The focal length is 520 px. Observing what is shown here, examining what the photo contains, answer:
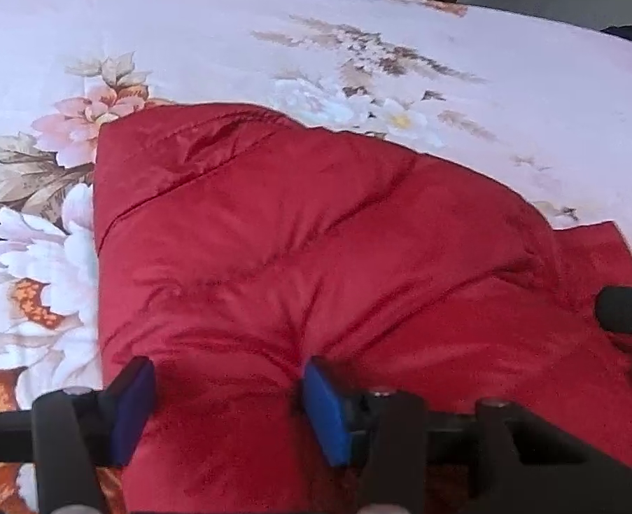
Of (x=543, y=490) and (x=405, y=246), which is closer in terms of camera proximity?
(x=543, y=490)

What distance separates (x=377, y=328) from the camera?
155 mm

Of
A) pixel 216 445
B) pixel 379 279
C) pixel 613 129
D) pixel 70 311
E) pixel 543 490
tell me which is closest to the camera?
pixel 543 490

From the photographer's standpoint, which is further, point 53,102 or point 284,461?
point 53,102

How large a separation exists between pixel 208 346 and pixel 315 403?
3.9 cm

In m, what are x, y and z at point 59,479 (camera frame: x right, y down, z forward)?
(-0.037, 0.034, 0.066)

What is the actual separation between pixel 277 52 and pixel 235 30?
1.97 inches

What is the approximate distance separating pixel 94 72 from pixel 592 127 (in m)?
0.453

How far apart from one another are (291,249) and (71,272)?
117mm

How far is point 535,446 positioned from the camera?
89 millimetres

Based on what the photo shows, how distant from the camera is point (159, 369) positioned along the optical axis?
14.5 centimetres

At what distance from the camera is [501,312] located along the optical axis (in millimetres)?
158

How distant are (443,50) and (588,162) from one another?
7.56 inches

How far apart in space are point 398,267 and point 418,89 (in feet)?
0.988

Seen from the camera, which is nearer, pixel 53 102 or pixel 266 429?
pixel 266 429

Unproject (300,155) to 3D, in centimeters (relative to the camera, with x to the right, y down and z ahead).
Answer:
(-0.5, -3.6, 18.4)

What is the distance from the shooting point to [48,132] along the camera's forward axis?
0.284 m

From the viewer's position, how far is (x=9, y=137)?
27.3cm

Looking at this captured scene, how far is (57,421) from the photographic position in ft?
0.272

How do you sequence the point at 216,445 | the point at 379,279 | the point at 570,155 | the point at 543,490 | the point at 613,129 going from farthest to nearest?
the point at 613,129 > the point at 570,155 > the point at 379,279 > the point at 216,445 > the point at 543,490

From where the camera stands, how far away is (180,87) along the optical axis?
1.122 ft

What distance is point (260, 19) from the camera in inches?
17.72

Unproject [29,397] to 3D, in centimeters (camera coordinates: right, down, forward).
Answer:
(-11.0, 5.6, 17.7)
